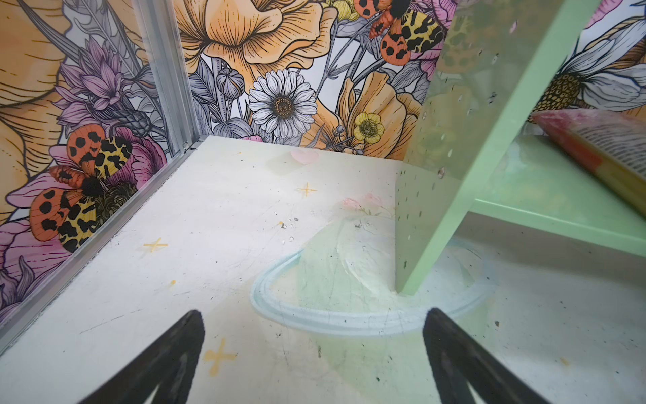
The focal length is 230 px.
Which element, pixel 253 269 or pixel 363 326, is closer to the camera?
pixel 363 326

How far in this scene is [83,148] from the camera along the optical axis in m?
0.27

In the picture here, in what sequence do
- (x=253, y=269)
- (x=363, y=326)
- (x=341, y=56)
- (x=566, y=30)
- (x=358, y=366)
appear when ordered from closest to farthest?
(x=566, y=30), (x=358, y=366), (x=363, y=326), (x=253, y=269), (x=341, y=56)

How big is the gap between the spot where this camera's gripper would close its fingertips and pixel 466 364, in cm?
5.4

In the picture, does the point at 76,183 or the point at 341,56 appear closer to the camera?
the point at 76,183

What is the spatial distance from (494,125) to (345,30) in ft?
1.03

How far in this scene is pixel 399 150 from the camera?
46.0 centimetres

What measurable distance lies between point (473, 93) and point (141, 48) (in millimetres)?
439

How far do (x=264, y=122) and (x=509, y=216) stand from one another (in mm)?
407

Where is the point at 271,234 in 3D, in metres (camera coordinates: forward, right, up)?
(0.272, -0.052, -0.044)

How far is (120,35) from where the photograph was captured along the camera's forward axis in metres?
0.31

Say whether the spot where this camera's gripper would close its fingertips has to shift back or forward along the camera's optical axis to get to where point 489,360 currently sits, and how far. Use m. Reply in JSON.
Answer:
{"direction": "back", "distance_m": 0.025}

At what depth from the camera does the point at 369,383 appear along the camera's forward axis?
0.17 m

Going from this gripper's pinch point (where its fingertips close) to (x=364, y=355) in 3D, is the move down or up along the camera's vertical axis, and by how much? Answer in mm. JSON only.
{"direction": "down", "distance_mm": 73}

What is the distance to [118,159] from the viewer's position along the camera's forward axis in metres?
0.33

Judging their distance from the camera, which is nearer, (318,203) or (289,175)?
(318,203)

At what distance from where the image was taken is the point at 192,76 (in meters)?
0.41

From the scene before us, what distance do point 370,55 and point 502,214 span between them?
0.32 meters

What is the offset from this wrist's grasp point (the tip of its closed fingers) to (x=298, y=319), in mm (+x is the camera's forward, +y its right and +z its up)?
(109, -14, -53)

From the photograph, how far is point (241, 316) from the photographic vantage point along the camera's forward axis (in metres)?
0.20

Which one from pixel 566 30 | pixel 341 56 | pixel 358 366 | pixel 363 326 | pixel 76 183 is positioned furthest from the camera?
pixel 341 56

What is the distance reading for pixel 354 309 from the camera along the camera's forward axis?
21.5 centimetres

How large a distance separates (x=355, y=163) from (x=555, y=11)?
0.32 metres

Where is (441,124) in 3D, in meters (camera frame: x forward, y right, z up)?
(0.212, 0.118, 0.062)

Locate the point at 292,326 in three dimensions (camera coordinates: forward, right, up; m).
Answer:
(0.198, -0.020, -0.107)

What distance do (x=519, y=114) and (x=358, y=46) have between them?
313mm

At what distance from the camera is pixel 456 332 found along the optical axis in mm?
81
